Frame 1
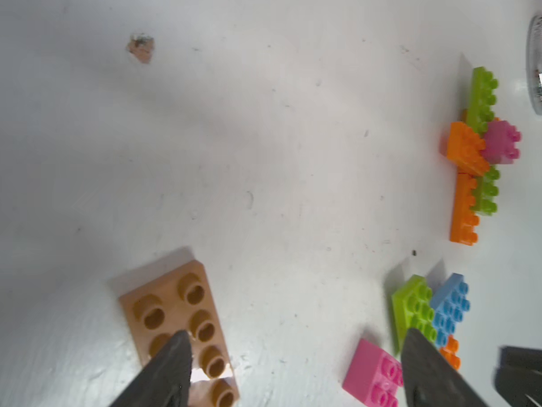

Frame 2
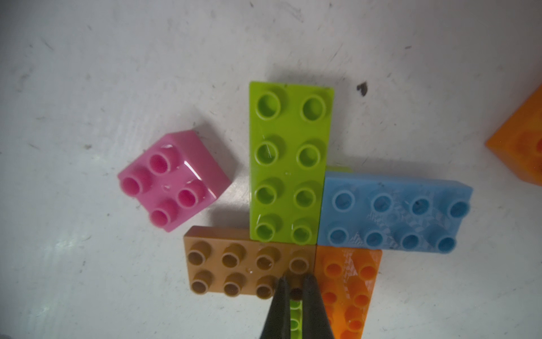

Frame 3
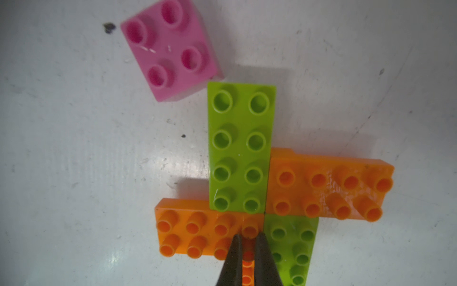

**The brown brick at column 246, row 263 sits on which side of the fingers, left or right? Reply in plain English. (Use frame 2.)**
Should be left.

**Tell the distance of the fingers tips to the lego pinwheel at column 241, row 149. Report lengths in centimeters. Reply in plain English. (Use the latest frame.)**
Something like 5.1 cm.

